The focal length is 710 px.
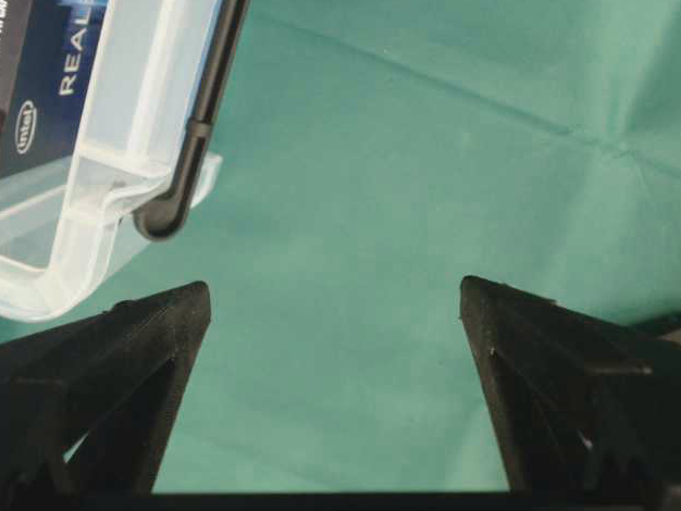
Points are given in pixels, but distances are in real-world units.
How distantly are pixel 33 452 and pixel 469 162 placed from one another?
0.306 metres

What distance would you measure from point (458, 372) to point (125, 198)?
239 mm

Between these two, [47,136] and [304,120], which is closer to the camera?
[47,136]

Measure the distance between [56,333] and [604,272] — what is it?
0.317 metres

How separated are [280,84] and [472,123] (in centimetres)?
10.0

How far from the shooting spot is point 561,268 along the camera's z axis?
0.374 metres

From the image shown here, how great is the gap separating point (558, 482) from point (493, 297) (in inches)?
1.47

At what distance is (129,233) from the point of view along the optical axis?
0.884ft

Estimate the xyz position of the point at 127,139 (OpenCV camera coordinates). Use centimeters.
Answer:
(-6.2, -3.4, 20.7)

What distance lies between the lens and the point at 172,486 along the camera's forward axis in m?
0.436

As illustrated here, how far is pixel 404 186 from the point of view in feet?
1.216

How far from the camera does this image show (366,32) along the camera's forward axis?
0.351 m

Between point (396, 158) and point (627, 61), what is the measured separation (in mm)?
120

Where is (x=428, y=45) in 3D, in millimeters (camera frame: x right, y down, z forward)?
(43, -104, 350)

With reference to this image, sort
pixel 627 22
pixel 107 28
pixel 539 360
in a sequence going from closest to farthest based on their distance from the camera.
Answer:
1. pixel 539 360
2. pixel 107 28
3. pixel 627 22

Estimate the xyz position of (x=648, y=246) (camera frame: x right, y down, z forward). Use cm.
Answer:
(15.9, -0.5, 36.6)

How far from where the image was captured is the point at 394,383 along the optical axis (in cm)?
40.2

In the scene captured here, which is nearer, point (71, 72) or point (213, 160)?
point (71, 72)

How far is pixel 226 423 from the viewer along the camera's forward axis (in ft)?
1.378

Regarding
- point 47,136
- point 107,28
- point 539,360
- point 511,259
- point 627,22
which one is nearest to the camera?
point 539,360

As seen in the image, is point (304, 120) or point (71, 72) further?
point (304, 120)

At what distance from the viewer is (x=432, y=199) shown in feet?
1.217

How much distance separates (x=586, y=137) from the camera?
1.163ft
